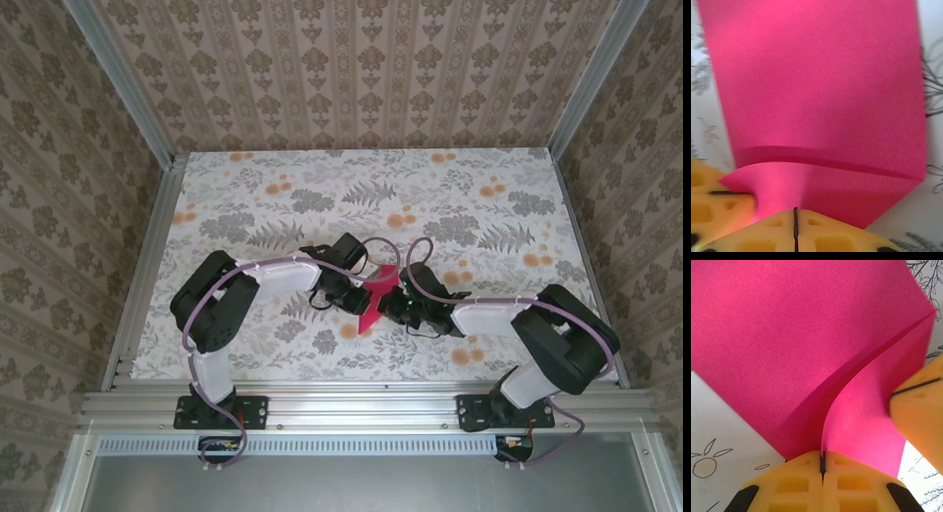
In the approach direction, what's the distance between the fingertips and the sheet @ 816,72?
16 millimetres

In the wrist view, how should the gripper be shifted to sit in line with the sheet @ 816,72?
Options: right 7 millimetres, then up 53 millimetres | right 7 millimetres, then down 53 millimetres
right 7 millimetres, then up 53 millimetres

